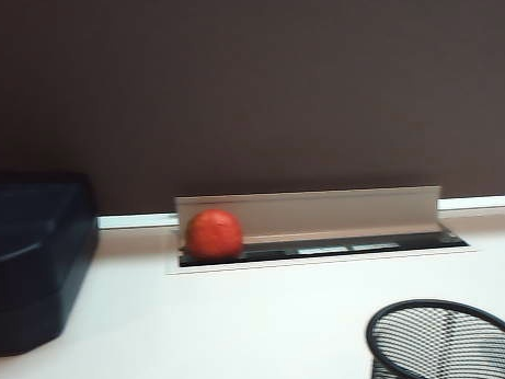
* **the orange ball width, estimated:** 6.8cm
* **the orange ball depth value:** 58.8cm
